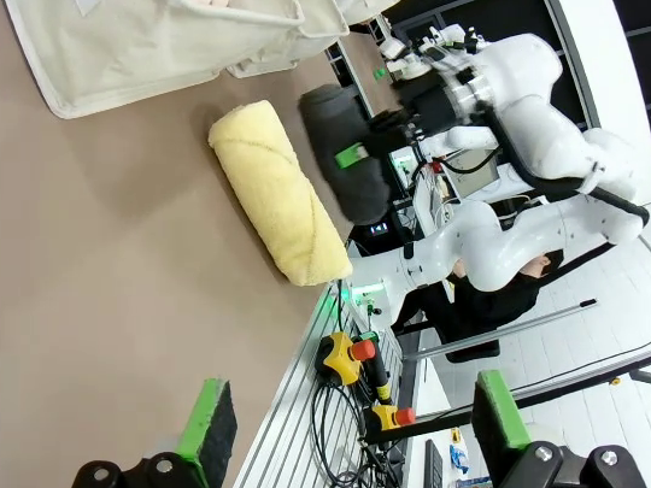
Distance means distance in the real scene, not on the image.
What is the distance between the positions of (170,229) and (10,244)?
156 mm

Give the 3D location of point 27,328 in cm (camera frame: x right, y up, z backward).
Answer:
(-17.9, -4.8, -21.6)

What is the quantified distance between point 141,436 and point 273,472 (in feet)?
1.238

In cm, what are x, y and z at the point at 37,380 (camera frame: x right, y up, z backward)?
(-17.1, -7.8, -21.1)

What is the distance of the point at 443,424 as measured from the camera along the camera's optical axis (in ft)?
2.353

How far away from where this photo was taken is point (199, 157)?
0.435 m

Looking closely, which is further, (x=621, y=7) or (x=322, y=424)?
(x=621, y=7)

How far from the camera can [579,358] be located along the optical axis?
104.24 inches

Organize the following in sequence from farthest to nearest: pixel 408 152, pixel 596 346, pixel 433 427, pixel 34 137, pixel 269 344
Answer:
pixel 596 346 > pixel 408 152 > pixel 433 427 > pixel 269 344 > pixel 34 137

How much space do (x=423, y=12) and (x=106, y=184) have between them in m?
4.319

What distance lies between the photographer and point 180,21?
0.253 meters

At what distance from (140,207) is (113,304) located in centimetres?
9.1

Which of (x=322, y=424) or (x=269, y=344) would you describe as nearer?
(x=269, y=344)

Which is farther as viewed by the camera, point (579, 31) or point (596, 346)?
point (579, 31)

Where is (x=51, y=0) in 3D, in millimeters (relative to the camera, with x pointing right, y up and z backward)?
(-202, 179, -239)

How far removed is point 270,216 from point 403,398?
86.6cm

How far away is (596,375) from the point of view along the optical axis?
24.09 inches

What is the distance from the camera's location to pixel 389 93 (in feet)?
8.461

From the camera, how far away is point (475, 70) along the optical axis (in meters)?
0.537

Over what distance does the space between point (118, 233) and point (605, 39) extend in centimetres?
454.5

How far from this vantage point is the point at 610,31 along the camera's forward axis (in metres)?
3.211

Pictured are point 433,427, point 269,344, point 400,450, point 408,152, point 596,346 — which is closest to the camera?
point 269,344

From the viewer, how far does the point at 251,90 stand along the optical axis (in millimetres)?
589
